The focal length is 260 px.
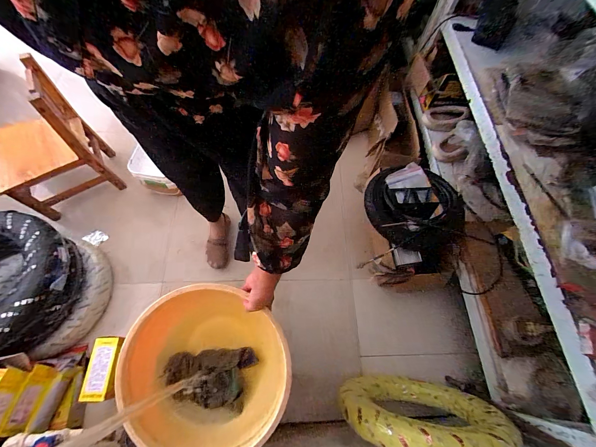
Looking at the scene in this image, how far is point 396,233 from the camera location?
3.327 feet

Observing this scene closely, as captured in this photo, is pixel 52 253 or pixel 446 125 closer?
pixel 52 253

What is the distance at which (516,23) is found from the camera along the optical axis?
35.66 inches

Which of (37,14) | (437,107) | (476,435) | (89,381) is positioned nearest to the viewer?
(37,14)

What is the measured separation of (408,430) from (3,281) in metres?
1.495

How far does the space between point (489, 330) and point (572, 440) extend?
311 mm

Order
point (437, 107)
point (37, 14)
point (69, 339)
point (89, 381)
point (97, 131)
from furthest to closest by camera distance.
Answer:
1. point (97, 131)
2. point (437, 107)
3. point (69, 339)
4. point (89, 381)
5. point (37, 14)

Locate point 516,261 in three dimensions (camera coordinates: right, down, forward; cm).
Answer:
(72.6, 12.8, 87.3)

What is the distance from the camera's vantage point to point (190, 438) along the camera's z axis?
59.0 centimetres

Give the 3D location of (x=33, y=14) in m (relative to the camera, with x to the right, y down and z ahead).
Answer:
(-0.181, -0.143, 0.180)

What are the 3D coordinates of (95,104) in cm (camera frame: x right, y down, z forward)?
(-102.5, -60.5, 133.2)

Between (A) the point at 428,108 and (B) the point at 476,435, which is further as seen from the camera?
(A) the point at 428,108

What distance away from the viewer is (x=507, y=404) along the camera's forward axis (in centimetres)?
78.4

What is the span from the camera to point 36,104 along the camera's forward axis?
2.808 ft

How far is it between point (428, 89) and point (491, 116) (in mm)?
426

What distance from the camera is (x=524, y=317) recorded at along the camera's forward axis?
0.842m

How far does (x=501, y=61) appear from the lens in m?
0.855

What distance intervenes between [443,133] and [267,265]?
1.059 m

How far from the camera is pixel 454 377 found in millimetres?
1042

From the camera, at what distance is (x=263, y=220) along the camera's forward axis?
16.22 inches

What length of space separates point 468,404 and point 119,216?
167.0cm

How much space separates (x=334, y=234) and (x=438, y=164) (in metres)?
0.568
